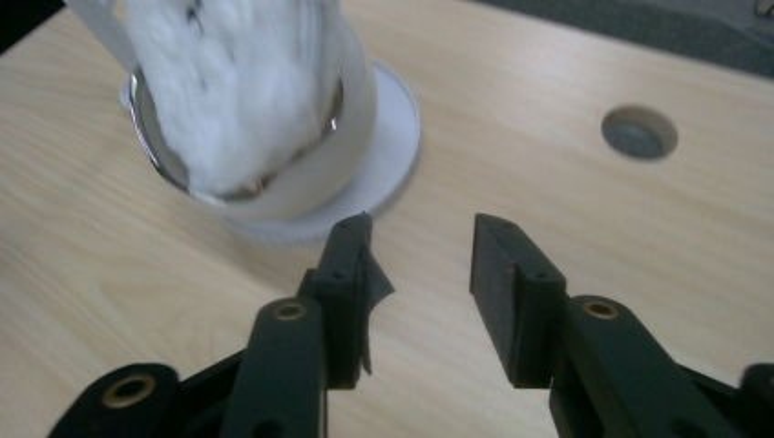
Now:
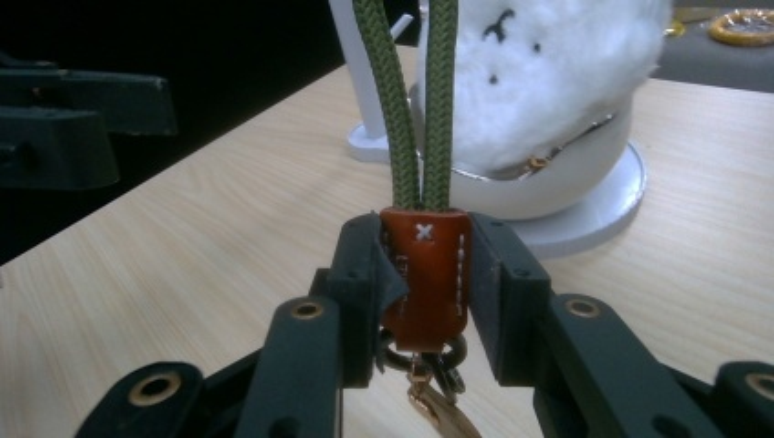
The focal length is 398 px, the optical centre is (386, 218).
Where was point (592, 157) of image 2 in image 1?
[319, 169]
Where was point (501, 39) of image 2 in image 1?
[201, 32]
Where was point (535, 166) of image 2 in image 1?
[256, 190]
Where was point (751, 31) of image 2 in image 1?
out of view
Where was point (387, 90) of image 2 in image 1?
moved
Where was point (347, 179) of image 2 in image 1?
[126, 151]
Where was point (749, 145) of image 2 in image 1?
[520, 91]
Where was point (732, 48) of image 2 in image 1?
out of view
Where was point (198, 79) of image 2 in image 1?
out of view
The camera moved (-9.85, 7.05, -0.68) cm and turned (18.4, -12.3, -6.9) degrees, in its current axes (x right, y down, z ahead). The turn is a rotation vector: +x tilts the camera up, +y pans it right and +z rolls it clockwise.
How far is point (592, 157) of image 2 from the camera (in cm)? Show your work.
Match in image 1: (319, 169)
Lens distortion: small
Without the rotation = (319, 169) rotated by (-18.4, 12.3, 6.9) degrees = (404, 296)
Disparity in x = 404 - 592 = -188 px
Pixels from centre = 404 - 386 = 18 px
Depth = (focal length * move right - pixels from centre * move ahead) / disparity = (398 * (-9.85) - 18 * (-0.68)) / (-188) = (-3920.3 - (-12.24)) / (-188) = -3908.06 / (-188) = 20.8 cm
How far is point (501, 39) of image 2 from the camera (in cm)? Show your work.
Match in image 1: (201, 32)
Lens distortion: small
Without the rotation = (201, 32) rotated by (-18.4, 12.3, 6.9) degrees = (321, 166)
Disparity in x = 321 - 501 = -180 px
Pixels from centre = 321 - 386 = -65 px
Depth = (focal length * move right - pixels from centre * move ahead) / disparity = (398 * (-9.85) - (-65) * (-0.68)) / (-180) = (-3920.3 - 44.2) / (-180) = -3964.5 / (-180) = 22.0 cm
